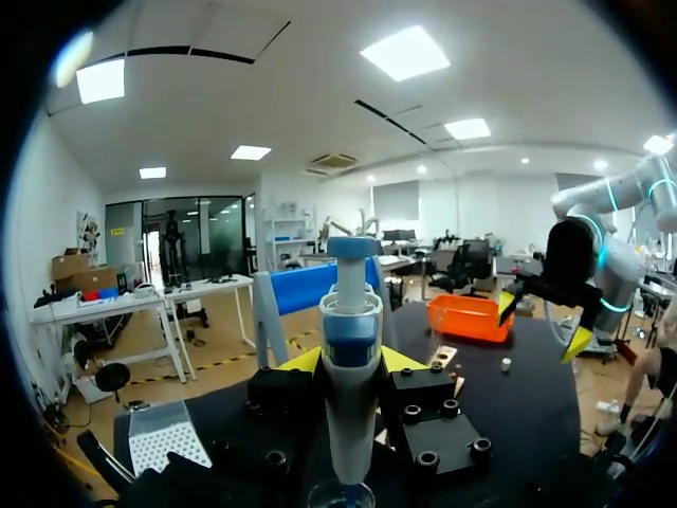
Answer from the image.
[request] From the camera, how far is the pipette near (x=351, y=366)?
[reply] 0.079 meters
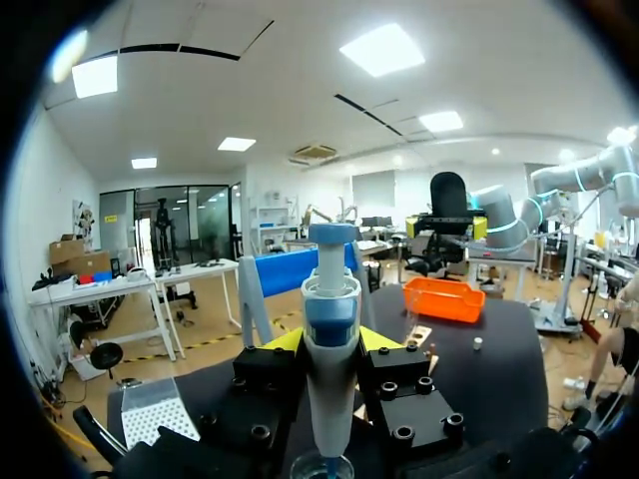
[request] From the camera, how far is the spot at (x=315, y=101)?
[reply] 2.223 meters
